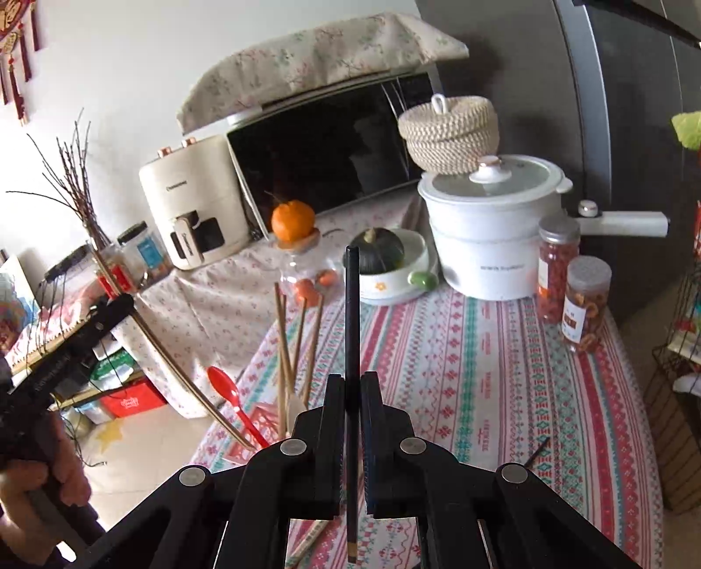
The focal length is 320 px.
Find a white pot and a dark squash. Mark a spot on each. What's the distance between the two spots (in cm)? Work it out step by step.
White pot: pixel (490, 228), depth ~ 39.5 cm
Dark squash: pixel (381, 254), depth ~ 53.0 cm
Difference in the image plane ~ 14.1 cm
Depth difference = 53.0 - 39.5 = 13.5 cm
Distance = sqrt(difference in the image plane**2 + depth difference**2) = sqrt(14.1**2 + 13.5**2) = 19.5 cm
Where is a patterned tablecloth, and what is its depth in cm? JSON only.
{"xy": [482, 372], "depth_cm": 38.7}
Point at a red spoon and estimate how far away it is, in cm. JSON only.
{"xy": [229, 396], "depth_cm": 29.6}
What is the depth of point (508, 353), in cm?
39.5
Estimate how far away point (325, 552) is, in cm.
24.7
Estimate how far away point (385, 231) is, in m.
0.555
